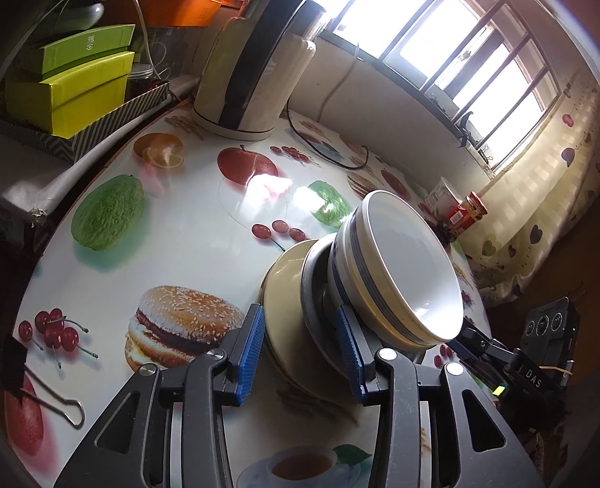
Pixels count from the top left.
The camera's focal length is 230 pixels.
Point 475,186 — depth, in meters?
roughly 0.618 m

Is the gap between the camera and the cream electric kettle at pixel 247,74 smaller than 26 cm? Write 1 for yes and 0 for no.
1

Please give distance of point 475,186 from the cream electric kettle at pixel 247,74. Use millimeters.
roughly 812 mm

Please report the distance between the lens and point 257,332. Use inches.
roughly 4.0 in

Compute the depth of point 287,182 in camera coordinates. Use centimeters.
roughly 29.6 cm

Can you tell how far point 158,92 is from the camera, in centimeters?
roughly 25.3 cm

